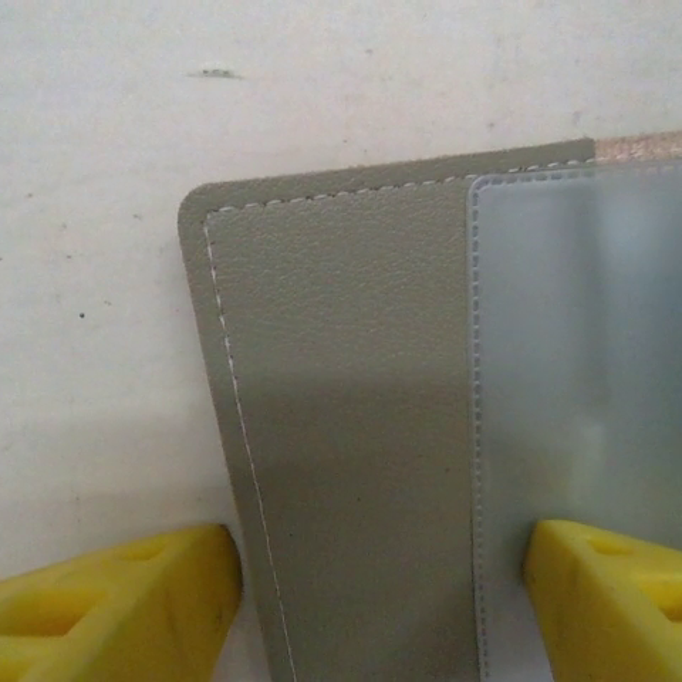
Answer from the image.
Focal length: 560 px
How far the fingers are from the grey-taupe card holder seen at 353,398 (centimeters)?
3.0 cm
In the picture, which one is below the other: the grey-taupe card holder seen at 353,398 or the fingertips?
the fingertips
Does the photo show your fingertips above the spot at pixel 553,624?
yes
